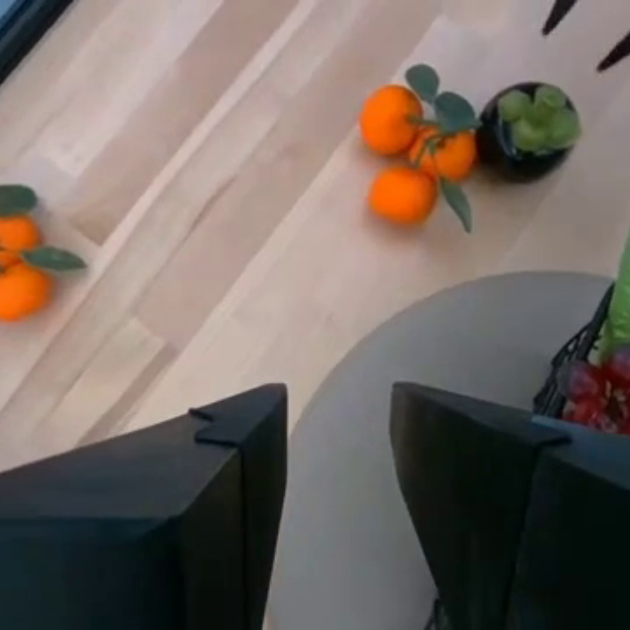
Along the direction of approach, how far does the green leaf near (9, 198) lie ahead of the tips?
11.6 in
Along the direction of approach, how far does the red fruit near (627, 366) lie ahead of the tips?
4.7 in
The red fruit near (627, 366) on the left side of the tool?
no
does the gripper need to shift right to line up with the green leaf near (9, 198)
no
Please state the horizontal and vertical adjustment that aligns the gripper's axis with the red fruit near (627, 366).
5.2 in right, 1.7 in down
